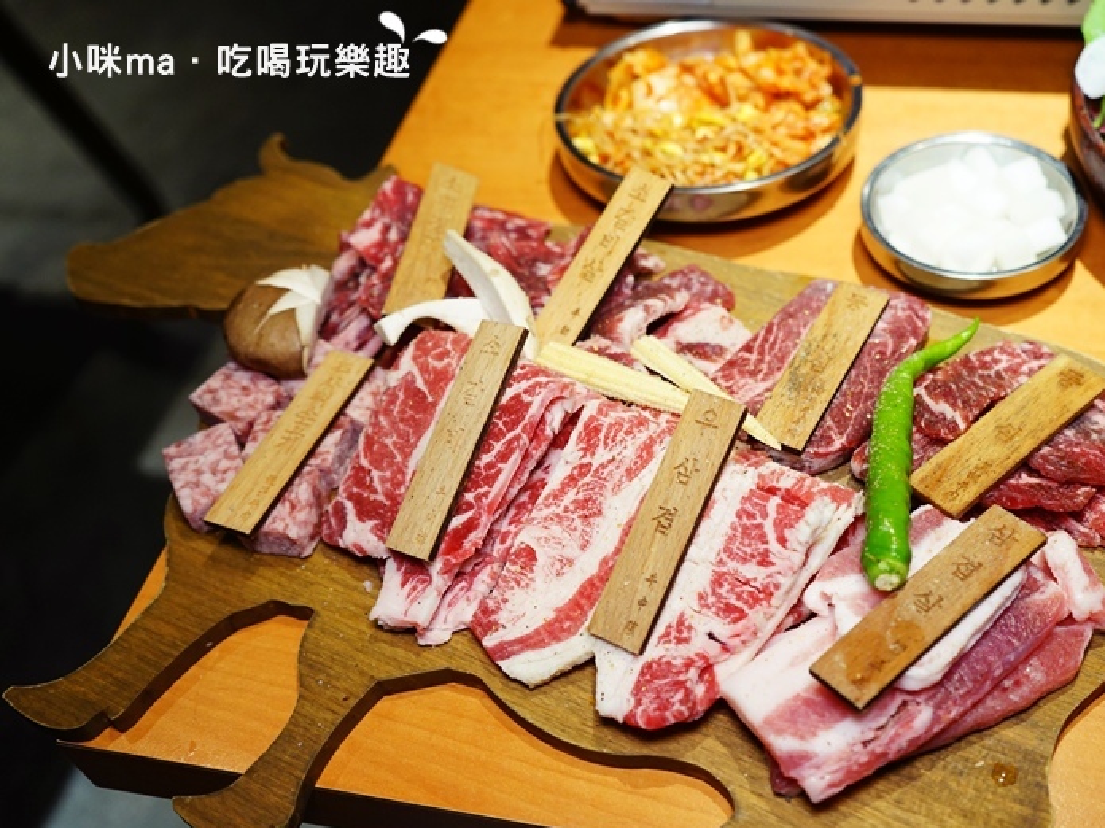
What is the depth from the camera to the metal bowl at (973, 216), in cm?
60.1
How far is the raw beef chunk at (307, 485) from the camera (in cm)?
53.0
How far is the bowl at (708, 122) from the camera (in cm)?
67.8
